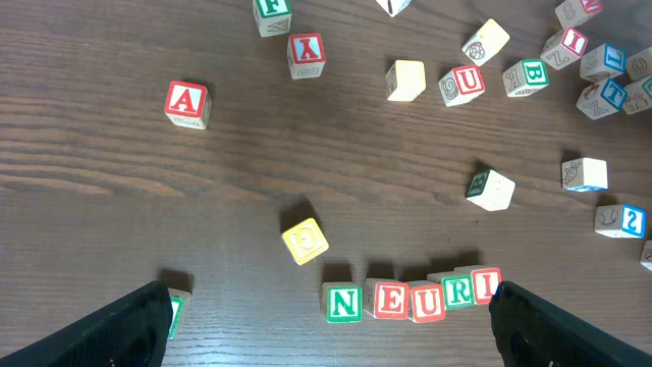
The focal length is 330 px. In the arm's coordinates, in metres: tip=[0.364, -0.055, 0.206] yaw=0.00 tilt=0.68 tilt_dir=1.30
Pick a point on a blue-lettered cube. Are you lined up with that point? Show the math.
Blue-lettered cube: at (621, 219)
Spot straight below the gripper: (277, 265)
Offset right in the picture: about 0.355 m
Offset up in the picture: about 0.047 m
Picture right, in the arm's axes = (cos(yaw), sin(yaw)) = (cos(0.00), sin(0.00)) = (1.000, 0.000)
Picture up, in the arm's axes = (-sin(yaw), cos(yaw)) = (0.000, 1.000)
Move = offset right * picture right + offset up * picture up = 0.355 * (1.000, 0.000) + 0.047 * (0.000, 1.000) = (0.355, 0.047) m
Goal = tip + move = (0.364, -0.055) + (0.355, 0.047) = (0.719, -0.008) m
Distance to move = sqrt(0.355^2 + 0.047^2) = 0.358 m
Lined up (within 0.02 m)? 0.358 >= 0.02, so no
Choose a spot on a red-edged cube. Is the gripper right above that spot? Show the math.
Red-edged cube: at (188, 102)
Spot straight below the gripper: (277, 265)
Offset right in the picture: about -0.080 m
Offset up in the picture: about 0.136 m
Picture right, in the arm's axes = (cos(yaw), sin(yaw)) = (cos(0.00), sin(0.00)) = (1.000, 0.000)
Picture up, in the arm's axes = (-sin(yaw), cos(yaw)) = (0.000, 1.000)
Move = offset right * picture right + offset up * picture up = -0.080 * (1.000, 0.000) + 0.136 * (0.000, 1.000) = (-0.080, 0.136) m
Goal = tip + move = (0.364, -0.055) + (-0.080, 0.136) = (0.284, 0.081) m
Distance to move = sqrt((-0.080)^2 + 0.136^2) = 0.158 m
Lined up (within 0.02 m)? 0.158 >= 0.02, so no
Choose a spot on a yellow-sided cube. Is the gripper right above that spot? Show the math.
Yellow-sided cube: at (304, 239)
Spot straight below the gripper: (277, 265)
Offset right in the picture: about 0.020 m
Offset up in the picture: about 0.024 m
Picture right, in the arm's axes = (cos(yaw), sin(yaw)) = (cos(0.00), sin(0.00)) = (1.000, 0.000)
Picture up, in the arm's axes = (-sin(yaw), cos(yaw)) = (0.000, 1.000)
Move = offset right * picture right + offset up * picture up = 0.020 * (1.000, 0.000) + 0.024 * (0.000, 1.000) = (0.020, 0.024) m
Goal = tip + move = (0.364, -0.055) + (0.020, 0.024) = (0.384, -0.031) m
Distance to move = sqrt(0.020^2 + 0.024^2) = 0.031 m
Lined up (within 0.02 m)? 0.031 >= 0.02, so no
